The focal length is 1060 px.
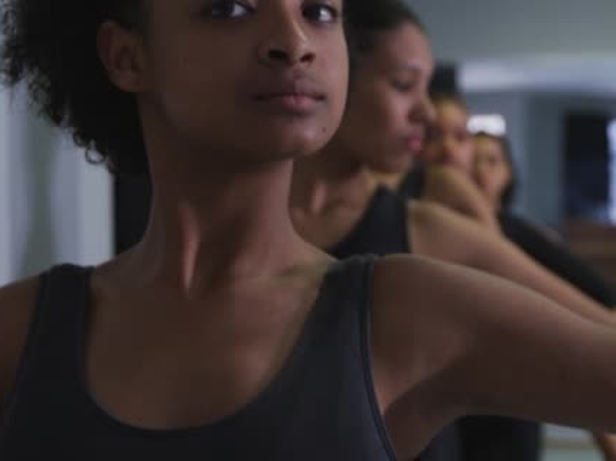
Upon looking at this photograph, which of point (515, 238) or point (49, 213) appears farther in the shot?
point (515, 238)

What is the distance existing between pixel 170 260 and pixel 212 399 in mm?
121

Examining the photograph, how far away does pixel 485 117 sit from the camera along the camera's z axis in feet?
29.6

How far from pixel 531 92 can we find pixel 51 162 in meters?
8.44

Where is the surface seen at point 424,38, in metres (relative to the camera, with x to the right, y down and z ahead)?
(0.14, -0.22, 1.23)

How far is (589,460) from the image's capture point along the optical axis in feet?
11.2

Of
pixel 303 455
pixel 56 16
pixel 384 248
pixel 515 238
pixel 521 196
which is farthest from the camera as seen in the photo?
pixel 521 196

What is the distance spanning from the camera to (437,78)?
9.12 feet

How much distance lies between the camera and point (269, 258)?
2.23 ft

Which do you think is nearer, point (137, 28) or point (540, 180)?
point (137, 28)

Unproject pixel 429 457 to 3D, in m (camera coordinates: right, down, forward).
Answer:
(0.08, 0.16, 0.75)

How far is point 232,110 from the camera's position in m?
0.59

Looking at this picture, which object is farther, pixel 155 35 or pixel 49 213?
pixel 49 213

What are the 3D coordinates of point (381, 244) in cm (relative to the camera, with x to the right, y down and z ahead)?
(8, 1, 110)

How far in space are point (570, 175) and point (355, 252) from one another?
8.77 metres

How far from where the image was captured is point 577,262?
4.64 feet

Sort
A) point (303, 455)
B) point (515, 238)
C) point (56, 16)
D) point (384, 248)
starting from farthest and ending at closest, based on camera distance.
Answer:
1. point (515, 238)
2. point (384, 248)
3. point (56, 16)
4. point (303, 455)

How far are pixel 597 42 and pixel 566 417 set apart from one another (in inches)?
152

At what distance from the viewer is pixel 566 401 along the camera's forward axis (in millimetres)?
596

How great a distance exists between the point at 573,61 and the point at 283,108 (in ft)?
13.2

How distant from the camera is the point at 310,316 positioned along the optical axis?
0.62m

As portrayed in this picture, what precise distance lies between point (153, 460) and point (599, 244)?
8534mm

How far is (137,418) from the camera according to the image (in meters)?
0.59
